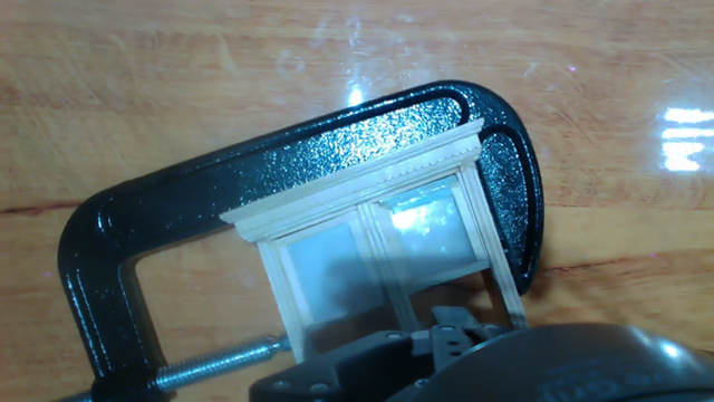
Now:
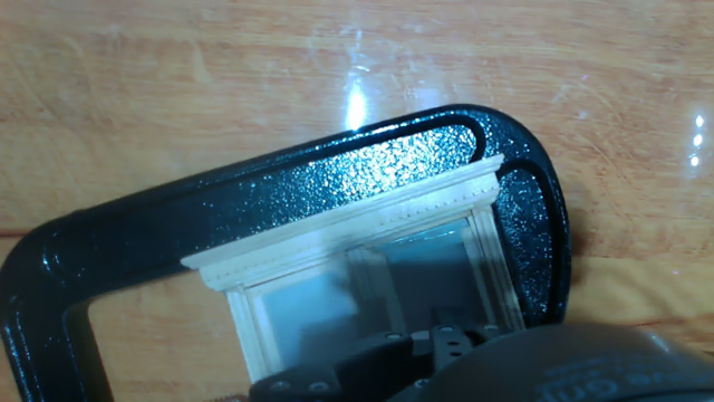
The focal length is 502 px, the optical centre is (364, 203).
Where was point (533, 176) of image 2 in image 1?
[510, 139]
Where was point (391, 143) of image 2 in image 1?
[390, 115]
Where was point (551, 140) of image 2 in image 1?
[524, 109]
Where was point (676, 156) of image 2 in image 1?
[630, 119]
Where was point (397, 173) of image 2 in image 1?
[396, 140]
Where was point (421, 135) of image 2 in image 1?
[415, 107]
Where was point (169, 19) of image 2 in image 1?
[198, 17]
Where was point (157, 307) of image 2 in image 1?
[196, 262]
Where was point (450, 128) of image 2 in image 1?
[439, 101]
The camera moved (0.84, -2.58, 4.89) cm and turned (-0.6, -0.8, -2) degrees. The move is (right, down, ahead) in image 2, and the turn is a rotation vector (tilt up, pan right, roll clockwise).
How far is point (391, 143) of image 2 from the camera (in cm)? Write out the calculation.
In image 1: (390, 115)
Lens distortion: small
With the camera's turn undone = (390, 115) rotated by (0.6, 0.8, 2) degrees = (400, 111)
Parallax in y = 111 - 143 = -32 px
Pixels from centre = 111 - 203 = -92 px
Depth = (focal length * move down - pixels from centre * move ahead) / parallax = (502 * (-2.58) - (-92) * 4.89) / (-32) = (-1295.16 - (-449.88)) / (-32) = -845.28 / (-32) = 26.4 cm
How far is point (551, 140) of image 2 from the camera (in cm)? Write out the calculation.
In image 1: (524, 109)
Lens distortion: small
With the camera's turn undone = (524, 109) rotated by (0.6, 0.8, 2) degrees = (535, 109)
Parallax in y = 109 - 140 = -31 px
Pixels from centre = 109 - 203 = -94 px
Depth = (focal length * move down - pixels from centre * move ahead) / parallax = (502 * (-2.58) - (-94) * 4.89) / (-31) = (-1295.16 - (-459.66)) / (-31) = -835.5 / (-31) = 27.0 cm
